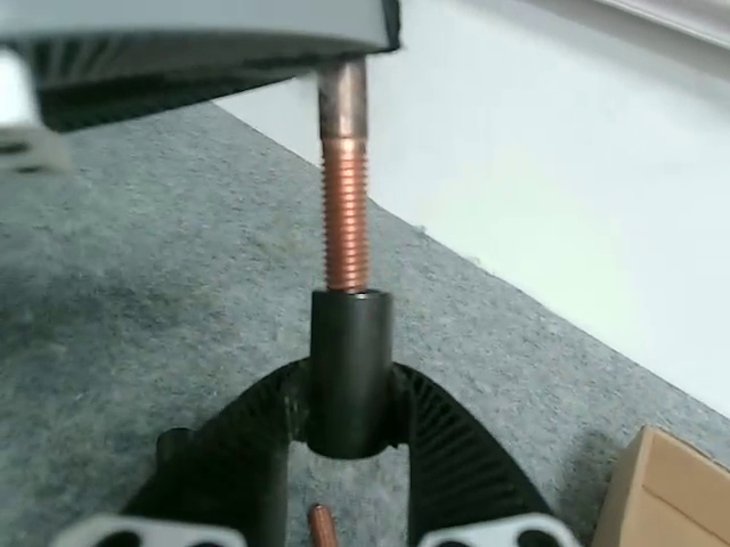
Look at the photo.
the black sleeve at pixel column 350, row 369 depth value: 116mm
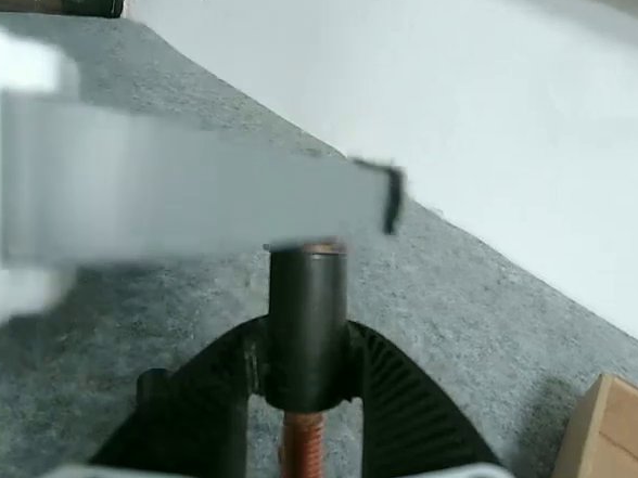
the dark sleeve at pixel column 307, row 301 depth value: 115mm
